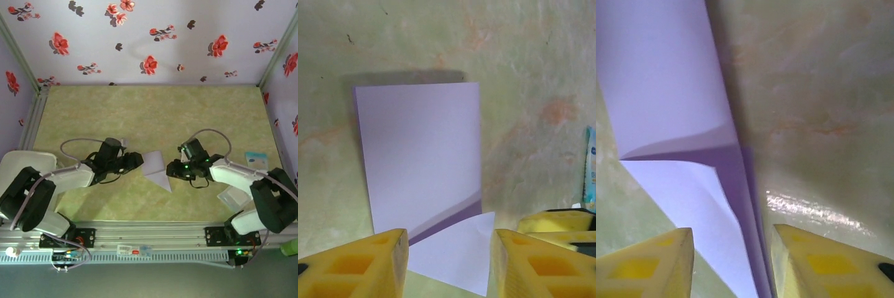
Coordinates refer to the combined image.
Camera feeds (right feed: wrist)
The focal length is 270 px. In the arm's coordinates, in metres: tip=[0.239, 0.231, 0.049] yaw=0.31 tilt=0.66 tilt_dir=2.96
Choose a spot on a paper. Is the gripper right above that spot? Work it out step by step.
Paper: pixel (660, 84)
Going straight down, the gripper lands at: (776, 203)
Gap right in the image: about -0.068 m
Gap up in the image: about 0.056 m
Image right, in the arm's axes = (cos(yaw), sin(yaw)) = (cos(0.31), sin(0.31)) = (0.952, 0.305)
Image up, in the arm's axes = (-sin(yaw), cos(yaw)) = (-0.305, 0.952)
Move = gap right * image right + gap up * image up = -0.068 * (0.952, 0.305) + 0.056 * (-0.305, 0.952) = (-0.082, 0.033) m
New position = tip + move = (0.239, 0.231) + (-0.082, 0.033) = (0.157, 0.264) m
Distance to move = sqrt((-0.082)^2 + 0.033^2) = 0.088 m
Lined up (within 0.02 m)? 0.088 >= 0.02, so no
